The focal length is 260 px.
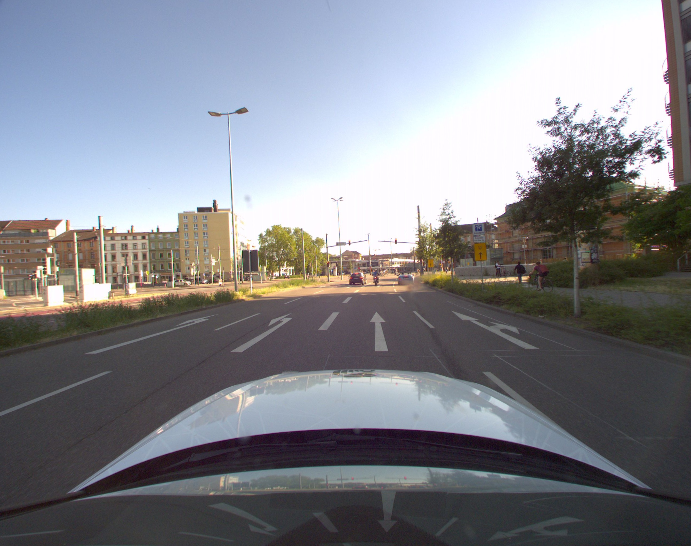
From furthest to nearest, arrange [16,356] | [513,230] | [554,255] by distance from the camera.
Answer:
[554,255]
[513,230]
[16,356]

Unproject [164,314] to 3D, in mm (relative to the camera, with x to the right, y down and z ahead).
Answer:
(-7330, 1666, 10184)

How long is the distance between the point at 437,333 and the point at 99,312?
431 inches

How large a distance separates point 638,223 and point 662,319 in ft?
86.6

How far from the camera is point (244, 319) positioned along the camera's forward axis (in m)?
8.93

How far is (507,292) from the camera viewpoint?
878 cm

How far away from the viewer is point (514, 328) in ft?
21.5

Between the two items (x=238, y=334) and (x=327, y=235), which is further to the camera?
(x=327, y=235)

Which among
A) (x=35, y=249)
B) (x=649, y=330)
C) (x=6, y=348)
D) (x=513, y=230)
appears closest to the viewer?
(x=649, y=330)

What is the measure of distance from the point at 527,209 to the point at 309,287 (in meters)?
21.8

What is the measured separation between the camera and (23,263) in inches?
3058

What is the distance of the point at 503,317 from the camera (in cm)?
816

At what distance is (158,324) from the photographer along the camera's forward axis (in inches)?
335

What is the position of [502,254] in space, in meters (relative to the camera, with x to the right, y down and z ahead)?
(26.57, -2.92, 45.20)

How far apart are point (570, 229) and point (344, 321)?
687 cm

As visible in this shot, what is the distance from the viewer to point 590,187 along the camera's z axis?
20.0 feet

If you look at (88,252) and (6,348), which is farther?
(88,252)

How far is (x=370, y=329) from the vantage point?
23.1 feet

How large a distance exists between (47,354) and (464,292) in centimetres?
1516

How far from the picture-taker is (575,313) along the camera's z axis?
23.2 ft

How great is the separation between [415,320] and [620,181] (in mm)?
5950

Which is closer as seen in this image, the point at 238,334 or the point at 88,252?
the point at 238,334

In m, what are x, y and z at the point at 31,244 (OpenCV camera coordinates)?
(-95.93, -8.06, 77.90)
